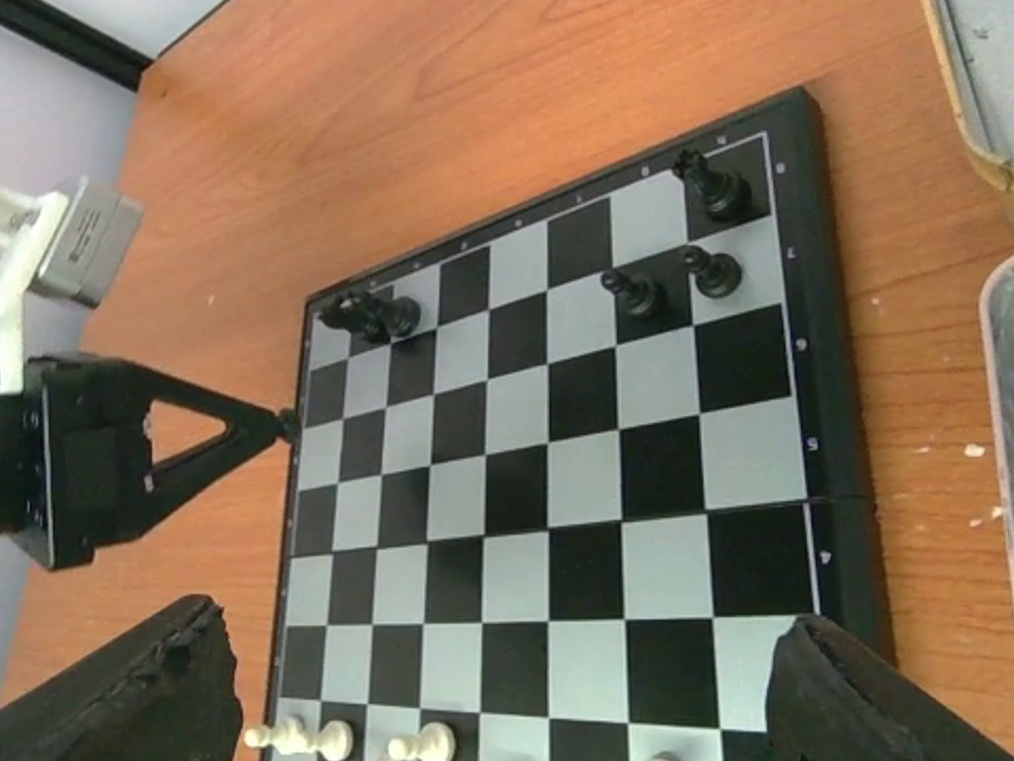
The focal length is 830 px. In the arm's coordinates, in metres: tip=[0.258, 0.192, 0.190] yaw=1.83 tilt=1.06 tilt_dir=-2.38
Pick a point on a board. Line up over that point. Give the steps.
Board: at (571, 508)
Where the gripper would land: (957, 672)
Gap right in the image ≈ -0.113 m
Gap up in the image ≈ 0.058 m
Image right, in the arm's axes = (cos(yaw), sin(yaw)) = (cos(1.83), sin(1.83)) = (-0.256, 0.967)
Image up, in the arm's axes = (-sin(yaw), cos(yaw)) = (-0.967, -0.256)
Move = gap right × image right + gap up × image up = -0.113 × (-0.256, 0.967) + 0.058 × (-0.967, -0.256) = (-0.027, -0.124) m
New position = tip + move = (0.258, 0.192) + (-0.027, -0.124) = (0.231, 0.068) m
Length of the move = √((-0.027)² + (-0.124)²) = 0.127 m
Lined up before the move (within 0.02 m)? 0.127 ≥ 0.02, so no
